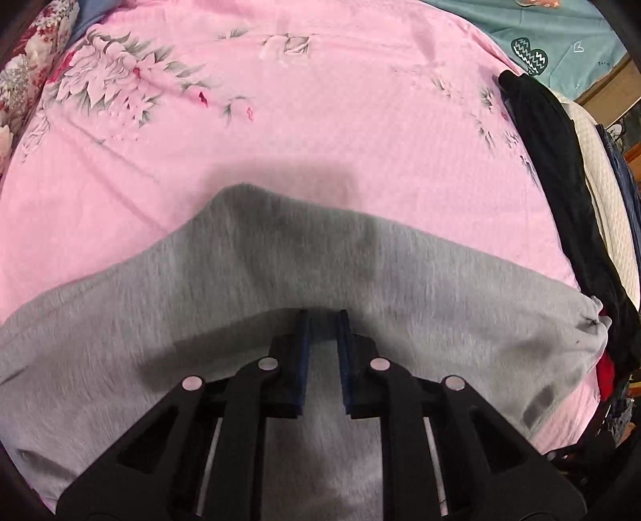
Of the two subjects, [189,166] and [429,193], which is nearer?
[189,166]

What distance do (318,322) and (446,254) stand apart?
7.9cm

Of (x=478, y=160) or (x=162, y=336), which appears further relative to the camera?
(x=478, y=160)

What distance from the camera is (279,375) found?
2.88 inches

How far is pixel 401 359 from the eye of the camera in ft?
0.401

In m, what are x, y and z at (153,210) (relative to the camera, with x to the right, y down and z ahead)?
(-0.097, -0.026, 0.119)

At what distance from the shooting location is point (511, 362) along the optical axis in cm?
14.0

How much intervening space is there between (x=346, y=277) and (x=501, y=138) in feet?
0.943

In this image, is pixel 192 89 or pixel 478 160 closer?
pixel 192 89

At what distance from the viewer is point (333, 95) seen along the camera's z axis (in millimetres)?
165

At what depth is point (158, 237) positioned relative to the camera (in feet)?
0.386

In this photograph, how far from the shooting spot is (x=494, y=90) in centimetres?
24.5

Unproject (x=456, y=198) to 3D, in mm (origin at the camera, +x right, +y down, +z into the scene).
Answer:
(109, -46, 174)

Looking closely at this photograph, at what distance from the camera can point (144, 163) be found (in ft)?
0.401

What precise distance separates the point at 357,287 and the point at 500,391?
0.154 metres

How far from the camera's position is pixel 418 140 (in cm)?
17.7

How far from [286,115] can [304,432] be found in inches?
7.68

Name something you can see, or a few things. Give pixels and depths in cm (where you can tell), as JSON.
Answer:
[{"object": "black garment", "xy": [561, 169]}, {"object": "pink flowered bed sheet", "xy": [320, 99], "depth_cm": 16.1}, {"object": "teal sheet", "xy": [561, 36]}, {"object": "grey pants", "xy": [281, 272], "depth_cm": 11.4}]
